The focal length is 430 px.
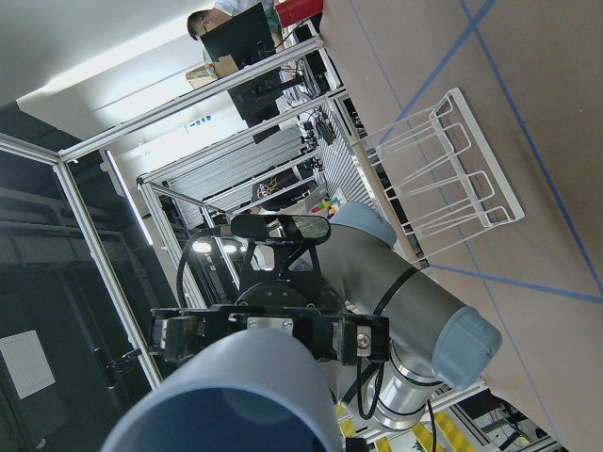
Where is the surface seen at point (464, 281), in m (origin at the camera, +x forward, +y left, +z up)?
(1.079, -0.405, -0.141)

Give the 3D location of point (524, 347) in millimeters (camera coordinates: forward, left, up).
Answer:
(898, -460, -256)

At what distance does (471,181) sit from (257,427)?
68.1 centimetres

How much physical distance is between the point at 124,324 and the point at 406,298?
43.11 inches

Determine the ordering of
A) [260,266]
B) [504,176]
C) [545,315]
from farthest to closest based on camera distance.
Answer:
[545,315] > [504,176] > [260,266]

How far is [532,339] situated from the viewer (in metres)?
0.83

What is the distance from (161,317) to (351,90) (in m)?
1.16

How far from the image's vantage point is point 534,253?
68.2cm

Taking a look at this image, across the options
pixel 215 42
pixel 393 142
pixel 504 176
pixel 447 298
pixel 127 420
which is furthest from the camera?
pixel 215 42

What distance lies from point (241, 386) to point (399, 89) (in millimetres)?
905

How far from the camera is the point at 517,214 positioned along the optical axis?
66.3 centimetres

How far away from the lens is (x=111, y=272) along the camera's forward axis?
1.32 m

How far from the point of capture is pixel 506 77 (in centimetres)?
54.8

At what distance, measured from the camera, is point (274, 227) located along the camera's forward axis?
365 millimetres

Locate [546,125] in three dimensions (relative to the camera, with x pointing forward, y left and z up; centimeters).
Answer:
(51.4, -29.0, 11.7)

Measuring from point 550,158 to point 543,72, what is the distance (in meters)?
0.11

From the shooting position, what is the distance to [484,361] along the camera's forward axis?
0.43 metres

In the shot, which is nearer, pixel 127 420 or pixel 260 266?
pixel 127 420

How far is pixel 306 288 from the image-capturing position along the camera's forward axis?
373 millimetres

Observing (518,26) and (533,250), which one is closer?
(518,26)

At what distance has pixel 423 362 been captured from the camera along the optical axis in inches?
18.50

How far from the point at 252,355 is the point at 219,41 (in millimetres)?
2239

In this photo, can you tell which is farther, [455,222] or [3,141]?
[3,141]
